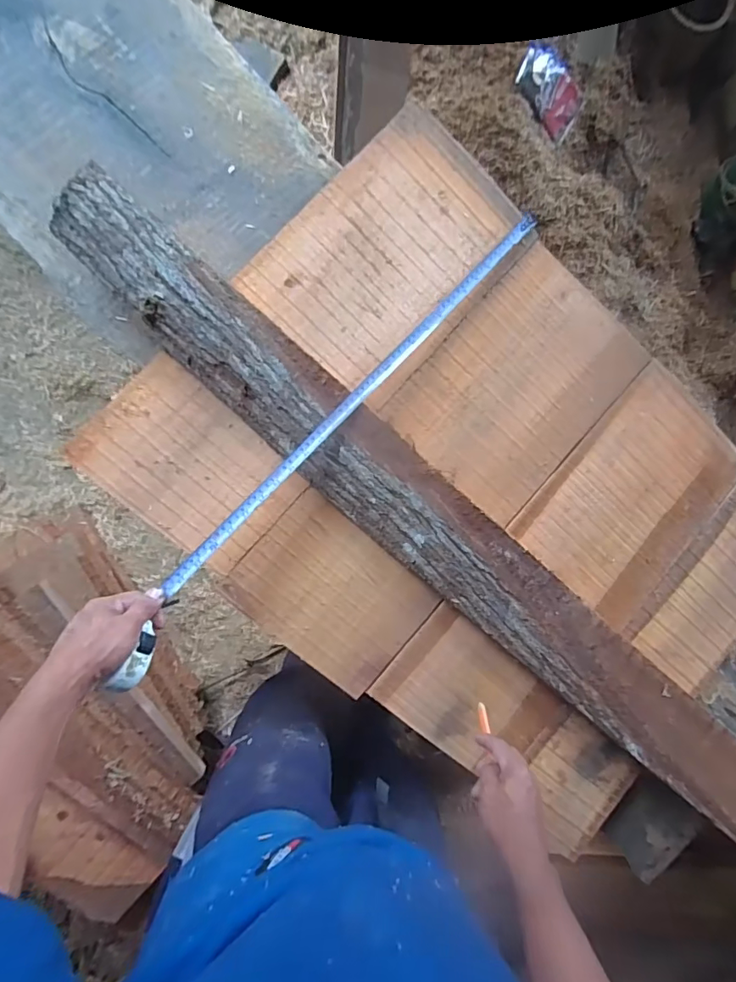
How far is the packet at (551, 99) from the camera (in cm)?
96.2
